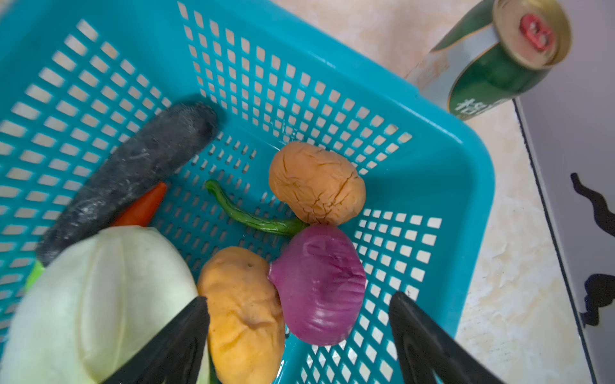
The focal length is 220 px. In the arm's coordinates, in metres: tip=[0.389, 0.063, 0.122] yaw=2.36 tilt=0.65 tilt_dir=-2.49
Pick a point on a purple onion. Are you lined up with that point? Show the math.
Purple onion: at (317, 275)
Going straight down, the gripper lands at: (289, 279)
Offset right in the picture ≈ 0.017 m
Offset up in the picture ≈ 0.003 m
Picture right, in the arm's axes = (cos(yaw), sin(yaw)) = (cos(2.36), sin(2.36)) = (-0.710, 0.704)
Picture up, in the arm's axes = (-sin(yaw), cos(yaw)) = (-0.704, -0.710)
Move = offset right * picture right + offset up * picture up = 0.017 * (-0.710, 0.704) + 0.003 * (-0.704, -0.710) = (-0.014, 0.010) m
Goal = tip + move = (0.389, 0.063) + (-0.014, 0.010) = (0.375, 0.073) m
Distance to move = sqrt((-0.014)^2 + 0.010^2) = 0.017 m
Lined up (within 0.02 m)? 0.017 < 0.02, so yes
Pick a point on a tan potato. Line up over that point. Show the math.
Tan potato: at (315, 180)
Going straight down, the gripper lands at: (289, 279)
Offset right in the picture ≈ 0.020 m
Offset up in the picture ≈ 0.062 m
Picture right, in the arm's axes = (cos(yaw), sin(yaw)) = (cos(2.36), sin(2.36)) = (-0.710, 0.704)
Picture up, in the arm's axes = (-sin(yaw), cos(yaw)) = (-0.704, -0.710)
Move = offset right * picture right + offset up * picture up = 0.020 * (-0.710, 0.704) + 0.062 * (-0.704, -0.710) = (-0.058, -0.030) m
Goal = tip + move = (0.389, 0.063) + (-0.058, -0.030) = (0.331, 0.033) m
Distance to move = sqrt((-0.058)^2 + (-0.030)^2) = 0.065 m
Already lined up (within 0.02 m)? 0.065 >= 0.02, so no
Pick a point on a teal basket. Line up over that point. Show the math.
Teal basket: at (99, 63)
Going straight down, the gripper lands at: (289, 279)
Offset right in the picture ≈ -0.119 m
Offset up in the picture ≈ 0.124 m
Picture right, in the arm's axes = (cos(yaw), sin(yaw)) = (cos(2.36), sin(2.36)) = (-0.710, 0.704)
Picture up, in the arm's axes = (-sin(yaw), cos(yaw)) = (-0.704, -0.710)
Move = offset right * picture right + offset up * picture up = -0.119 * (-0.710, 0.704) + 0.124 * (-0.704, -0.710) = (-0.003, -0.172) m
Goal = tip + move = (0.389, 0.063) + (-0.003, -0.172) = (0.386, -0.109) m
Distance to move = sqrt((-0.003)^2 + (-0.172)^2) = 0.172 m
Already lined up (within 0.02 m)? 0.172 >= 0.02, so no
